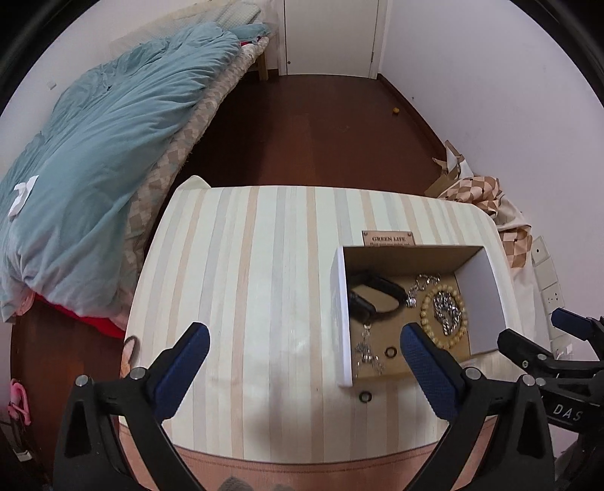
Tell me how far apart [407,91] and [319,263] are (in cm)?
175.5

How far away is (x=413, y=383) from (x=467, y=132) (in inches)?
45.46

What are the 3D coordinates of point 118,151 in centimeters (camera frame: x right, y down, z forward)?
(-28.8, -16.3, 24.5)

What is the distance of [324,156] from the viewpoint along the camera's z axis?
3.440 ft

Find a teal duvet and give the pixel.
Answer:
(94, 152)

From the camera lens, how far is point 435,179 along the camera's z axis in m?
1.006

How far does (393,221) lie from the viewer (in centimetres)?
30.5

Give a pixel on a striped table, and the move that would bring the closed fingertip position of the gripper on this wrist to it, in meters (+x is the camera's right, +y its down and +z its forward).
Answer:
(245, 283), offset (-0.067, -0.004, 0.132)

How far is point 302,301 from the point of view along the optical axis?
0.252 metres

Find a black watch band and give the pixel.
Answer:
(362, 303)

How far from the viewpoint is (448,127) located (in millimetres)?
931

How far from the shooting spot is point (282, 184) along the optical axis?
954mm

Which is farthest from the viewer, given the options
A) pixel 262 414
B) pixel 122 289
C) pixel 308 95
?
pixel 308 95

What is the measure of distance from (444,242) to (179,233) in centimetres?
38.2

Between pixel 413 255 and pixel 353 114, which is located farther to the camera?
pixel 353 114

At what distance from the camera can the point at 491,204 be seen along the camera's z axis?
55.7 cm

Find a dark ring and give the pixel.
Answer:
[390,353]

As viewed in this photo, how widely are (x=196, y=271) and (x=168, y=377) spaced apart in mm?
222

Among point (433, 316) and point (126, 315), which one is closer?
point (433, 316)

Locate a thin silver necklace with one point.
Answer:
[365, 351]

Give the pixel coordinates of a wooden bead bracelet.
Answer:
[425, 306]

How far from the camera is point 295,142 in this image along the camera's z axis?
3.619 feet

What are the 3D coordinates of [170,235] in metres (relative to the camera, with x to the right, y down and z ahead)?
(-0.192, -0.030, 0.294)
